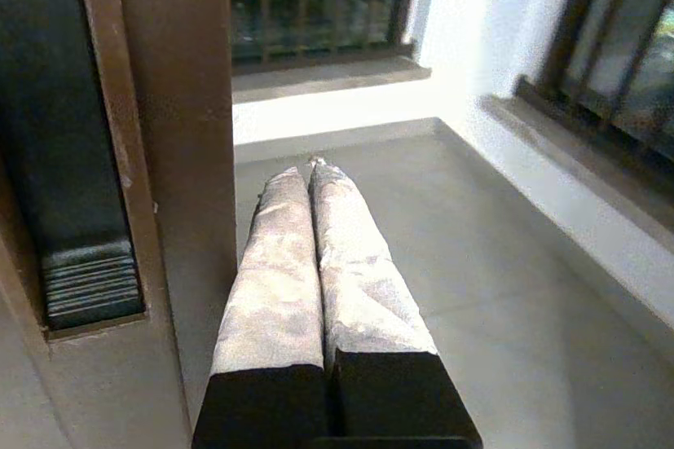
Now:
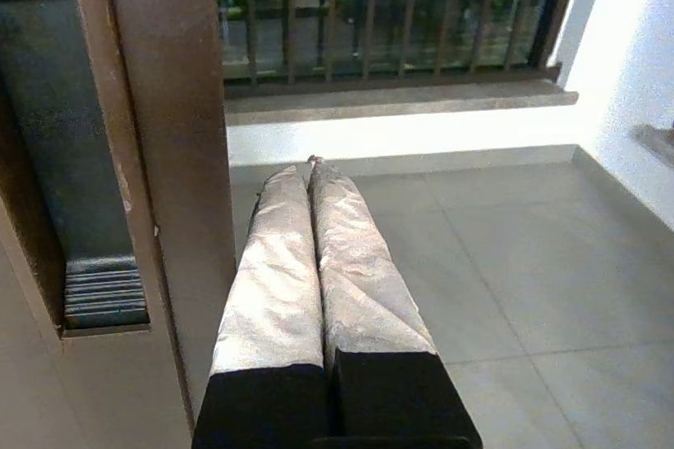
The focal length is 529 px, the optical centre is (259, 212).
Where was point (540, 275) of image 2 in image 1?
[407, 243]
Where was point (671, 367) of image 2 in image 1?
[521, 316]
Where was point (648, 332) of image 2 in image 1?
[502, 287]
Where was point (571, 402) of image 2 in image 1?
hidden
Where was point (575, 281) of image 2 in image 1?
[438, 246]
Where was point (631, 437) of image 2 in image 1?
[490, 386]
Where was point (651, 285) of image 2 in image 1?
[504, 243]
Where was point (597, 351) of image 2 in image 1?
[459, 310]
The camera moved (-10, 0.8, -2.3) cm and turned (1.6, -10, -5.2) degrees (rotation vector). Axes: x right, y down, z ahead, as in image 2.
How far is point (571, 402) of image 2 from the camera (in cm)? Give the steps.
Same point in image 1: hidden, so can't triangulate
Estimated depth ≈ 113.3 cm
